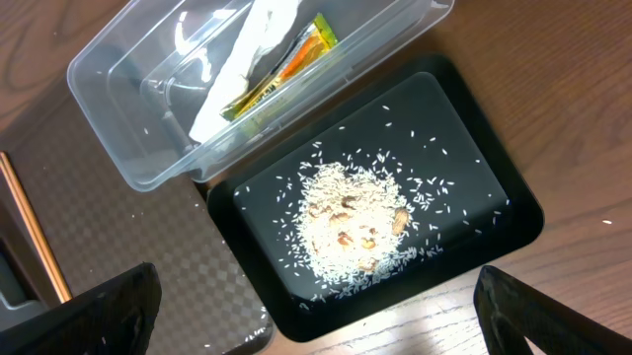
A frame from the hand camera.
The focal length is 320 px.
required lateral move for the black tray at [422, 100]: Right.
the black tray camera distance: 30.5 centimeters.
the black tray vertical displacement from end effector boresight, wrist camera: 1.1 centimeters up.
